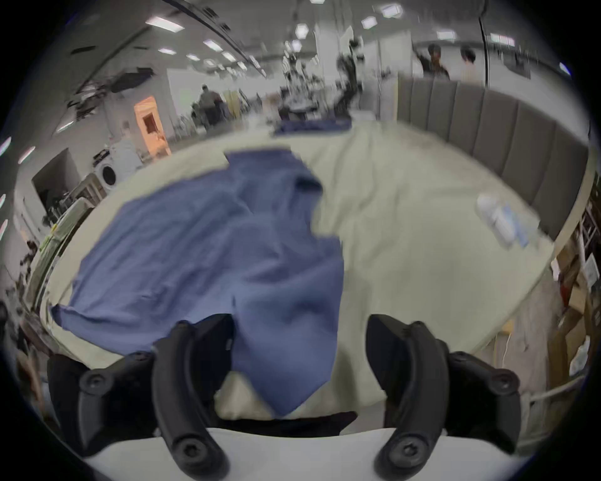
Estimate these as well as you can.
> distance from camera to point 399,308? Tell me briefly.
Looks like 14.4 cm.
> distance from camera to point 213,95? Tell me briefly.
Looks like 422.5 cm.
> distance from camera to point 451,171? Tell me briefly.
Looks like 34.5 cm.
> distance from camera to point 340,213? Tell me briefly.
Looks like 24.9 cm.
